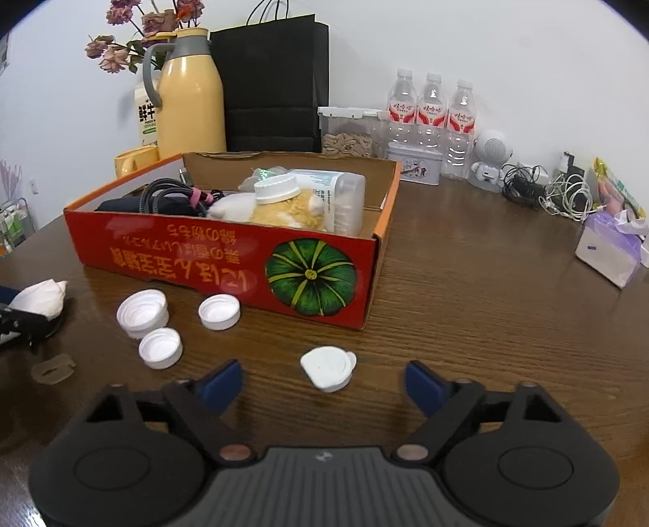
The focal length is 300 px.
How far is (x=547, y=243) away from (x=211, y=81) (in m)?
0.62

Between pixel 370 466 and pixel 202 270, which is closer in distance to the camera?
pixel 370 466

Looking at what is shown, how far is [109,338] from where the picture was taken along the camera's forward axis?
0.603ft

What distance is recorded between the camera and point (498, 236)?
35.0 cm

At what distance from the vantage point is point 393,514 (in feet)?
0.13

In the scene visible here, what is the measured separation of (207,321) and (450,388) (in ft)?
0.52

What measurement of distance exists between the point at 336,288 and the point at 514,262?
238 mm

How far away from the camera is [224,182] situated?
408 mm

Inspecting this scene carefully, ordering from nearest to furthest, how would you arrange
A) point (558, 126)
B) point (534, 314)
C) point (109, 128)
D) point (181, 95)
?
point (534, 314)
point (181, 95)
point (558, 126)
point (109, 128)

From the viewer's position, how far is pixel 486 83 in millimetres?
458

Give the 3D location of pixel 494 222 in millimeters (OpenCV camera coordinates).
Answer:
(250, -104, 389)

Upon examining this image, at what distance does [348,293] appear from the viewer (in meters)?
0.18

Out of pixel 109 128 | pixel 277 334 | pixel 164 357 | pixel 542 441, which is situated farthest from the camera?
pixel 109 128

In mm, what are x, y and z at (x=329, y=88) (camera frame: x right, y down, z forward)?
(9, -451, 558)

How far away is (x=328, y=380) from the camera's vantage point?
0.515 feet

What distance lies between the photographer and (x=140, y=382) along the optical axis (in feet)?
0.52

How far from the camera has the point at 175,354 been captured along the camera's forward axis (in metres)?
0.17

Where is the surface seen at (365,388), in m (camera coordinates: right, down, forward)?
(0.023, 0.055, 0.166)

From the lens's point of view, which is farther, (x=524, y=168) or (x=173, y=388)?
(x=524, y=168)

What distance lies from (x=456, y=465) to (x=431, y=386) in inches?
2.26

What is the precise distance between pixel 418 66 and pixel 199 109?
449mm

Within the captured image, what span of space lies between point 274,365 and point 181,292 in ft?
0.37

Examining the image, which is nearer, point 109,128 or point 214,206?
point 214,206
